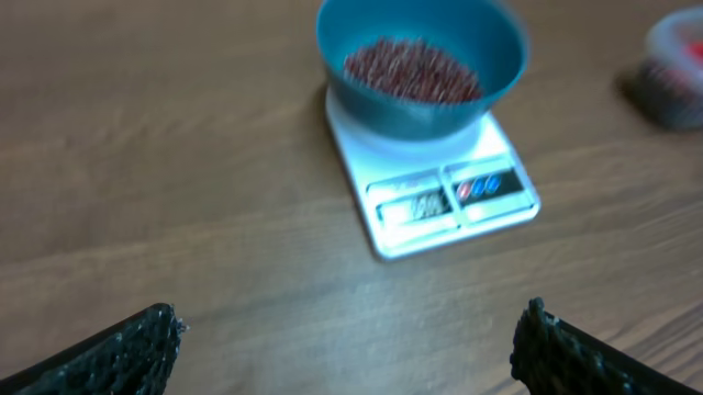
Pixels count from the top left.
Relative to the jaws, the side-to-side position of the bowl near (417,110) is 4.4 cm to the right.
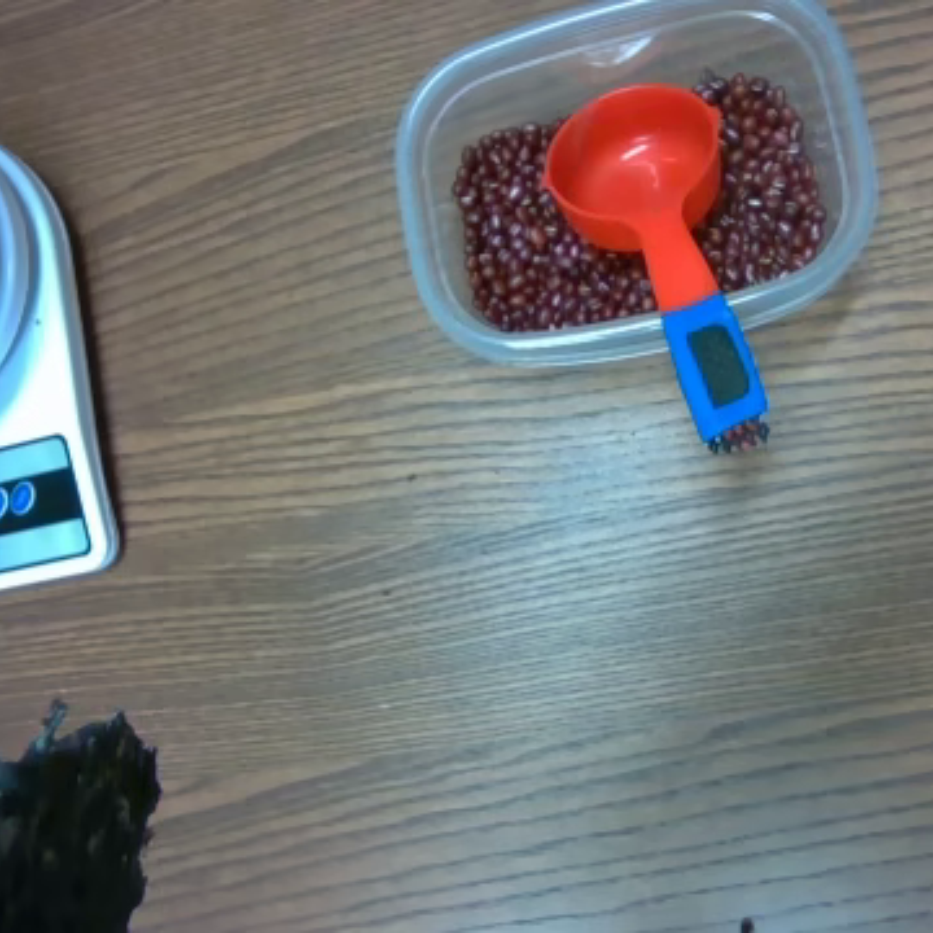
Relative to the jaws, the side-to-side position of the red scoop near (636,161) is 2.4 cm to the right.
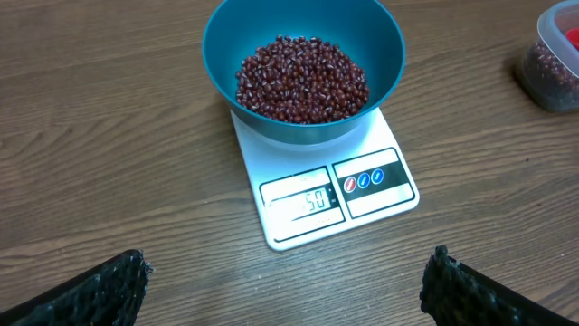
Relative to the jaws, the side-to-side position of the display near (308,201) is 1.7 cm to the right.
